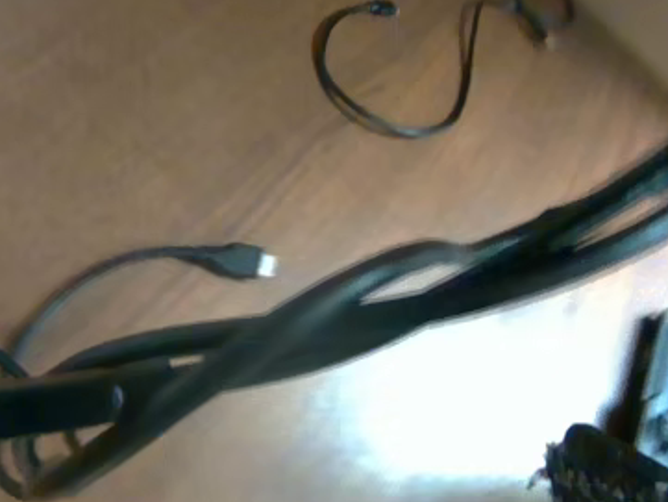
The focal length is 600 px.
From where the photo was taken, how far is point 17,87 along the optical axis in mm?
367

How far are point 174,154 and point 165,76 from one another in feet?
0.215

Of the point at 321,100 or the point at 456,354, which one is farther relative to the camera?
the point at 321,100

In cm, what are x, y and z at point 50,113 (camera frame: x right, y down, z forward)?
(-18.3, -8.8, 37.1)

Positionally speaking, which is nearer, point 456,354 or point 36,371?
point 36,371

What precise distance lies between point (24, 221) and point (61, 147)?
0.186 ft

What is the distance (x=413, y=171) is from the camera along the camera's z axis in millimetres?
504

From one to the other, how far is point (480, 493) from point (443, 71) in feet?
1.208

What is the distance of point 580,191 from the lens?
59.9 cm

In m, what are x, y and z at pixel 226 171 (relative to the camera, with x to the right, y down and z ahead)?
(-0.076, -0.056, 0.417)

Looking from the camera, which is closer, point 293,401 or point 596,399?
point 293,401

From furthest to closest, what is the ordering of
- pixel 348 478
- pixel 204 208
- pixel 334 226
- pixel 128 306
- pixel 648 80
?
pixel 648 80 > pixel 334 226 > pixel 204 208 > pixel 348 478 > pixel 128 306

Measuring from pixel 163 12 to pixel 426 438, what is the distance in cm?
36.5

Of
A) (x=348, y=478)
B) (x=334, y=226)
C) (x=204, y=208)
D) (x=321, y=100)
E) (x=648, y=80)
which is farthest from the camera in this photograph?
(x=648, y=80)

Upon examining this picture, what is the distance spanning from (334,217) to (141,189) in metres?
0.141

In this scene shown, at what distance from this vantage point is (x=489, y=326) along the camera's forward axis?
0.476 metres

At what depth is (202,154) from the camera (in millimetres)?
413

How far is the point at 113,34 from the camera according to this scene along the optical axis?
417mm

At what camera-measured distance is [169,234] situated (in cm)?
37.8

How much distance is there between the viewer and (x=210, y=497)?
33.0cm

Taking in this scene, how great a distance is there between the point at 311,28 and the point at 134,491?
38.8 centimetres

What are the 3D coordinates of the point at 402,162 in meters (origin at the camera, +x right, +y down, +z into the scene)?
(0.055, -0.073, 0.502)

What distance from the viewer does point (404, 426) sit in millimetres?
406
